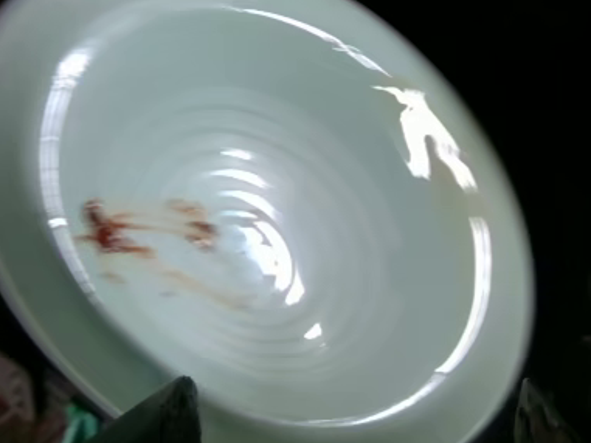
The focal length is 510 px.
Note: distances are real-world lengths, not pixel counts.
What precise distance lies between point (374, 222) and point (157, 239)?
0.09m

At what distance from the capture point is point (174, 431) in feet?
0.25

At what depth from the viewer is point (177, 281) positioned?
20.2 cm

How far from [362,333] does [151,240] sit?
8.7cm

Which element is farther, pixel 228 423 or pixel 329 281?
pixel 228 423

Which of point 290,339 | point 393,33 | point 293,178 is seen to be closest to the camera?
point 393,33

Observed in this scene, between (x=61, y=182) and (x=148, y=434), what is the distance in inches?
6.02

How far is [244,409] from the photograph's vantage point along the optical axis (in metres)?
0.21

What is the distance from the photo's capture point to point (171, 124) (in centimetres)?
17.1

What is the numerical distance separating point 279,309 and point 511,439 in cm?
11.2

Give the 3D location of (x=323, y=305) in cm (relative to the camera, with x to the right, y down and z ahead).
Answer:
(1.0, 3.0, 17.5)

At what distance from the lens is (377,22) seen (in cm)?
12.4

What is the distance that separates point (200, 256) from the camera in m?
0.19

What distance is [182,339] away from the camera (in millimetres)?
215

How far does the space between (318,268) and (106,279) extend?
0.322ft

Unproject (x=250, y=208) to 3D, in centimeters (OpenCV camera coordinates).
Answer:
(-1.5, -0.4, 17.1)

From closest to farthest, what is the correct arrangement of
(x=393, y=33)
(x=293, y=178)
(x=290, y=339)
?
(x=393, y=33)
(x=293, y=178)
(x=290, y=339)

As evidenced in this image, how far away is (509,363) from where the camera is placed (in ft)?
0.48

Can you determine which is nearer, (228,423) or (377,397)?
(377,397)

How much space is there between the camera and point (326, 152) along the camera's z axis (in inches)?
5.82

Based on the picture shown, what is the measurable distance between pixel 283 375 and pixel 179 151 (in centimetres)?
9.4

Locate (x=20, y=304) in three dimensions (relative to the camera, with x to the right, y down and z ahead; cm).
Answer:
(-11.2, 3.4, 21.9)

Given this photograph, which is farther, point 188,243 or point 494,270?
point 188,243
